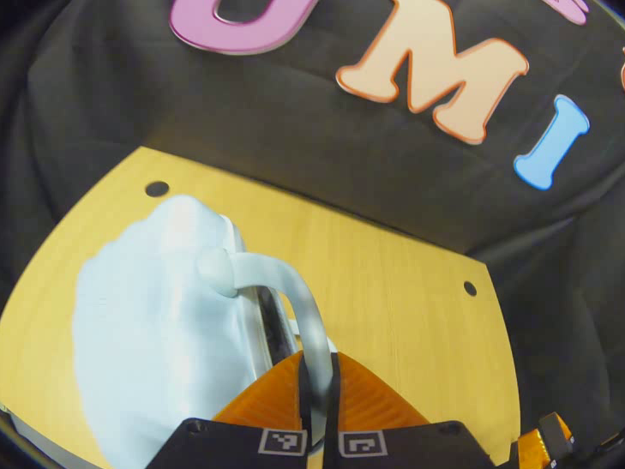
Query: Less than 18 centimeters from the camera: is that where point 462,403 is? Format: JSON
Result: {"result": false}
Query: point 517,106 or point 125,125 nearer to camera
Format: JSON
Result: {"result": "point 517,106"}
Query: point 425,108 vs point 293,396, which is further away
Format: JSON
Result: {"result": "point 425,108"}
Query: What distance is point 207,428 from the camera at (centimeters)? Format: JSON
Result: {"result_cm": 6.1}
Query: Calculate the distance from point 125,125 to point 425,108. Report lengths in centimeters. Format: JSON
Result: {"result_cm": 69.0}
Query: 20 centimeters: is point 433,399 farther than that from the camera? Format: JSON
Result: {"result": true}
